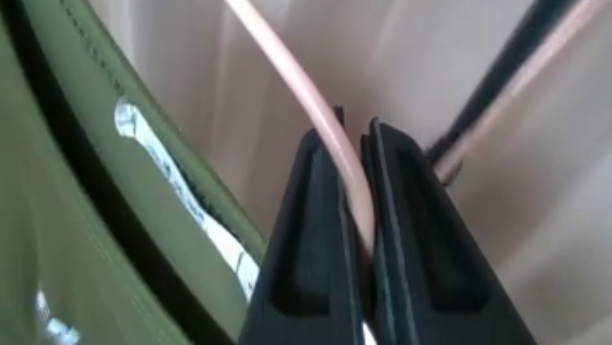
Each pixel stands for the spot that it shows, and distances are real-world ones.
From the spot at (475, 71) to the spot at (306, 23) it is 19.8 centimetres.
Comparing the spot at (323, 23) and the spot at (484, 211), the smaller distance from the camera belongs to the spot at (323, 23).
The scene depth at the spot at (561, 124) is 59.5 centimetres.
